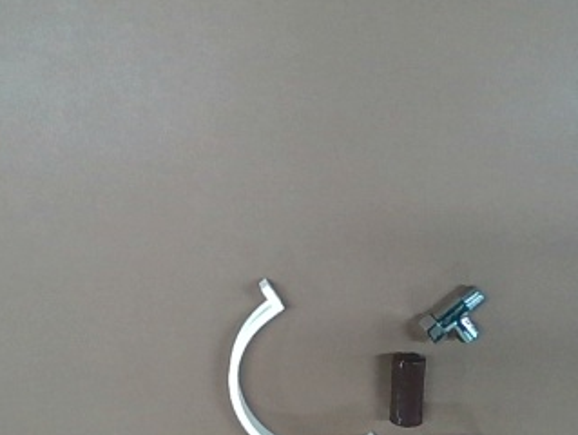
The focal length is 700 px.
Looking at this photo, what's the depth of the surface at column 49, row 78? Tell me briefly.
Maybe 0.596 m.
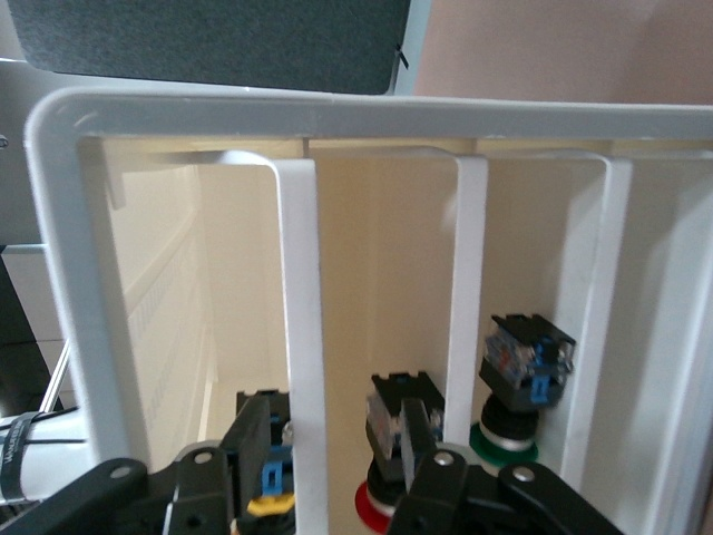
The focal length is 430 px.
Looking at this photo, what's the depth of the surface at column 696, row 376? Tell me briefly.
Maybe 0.217 m.
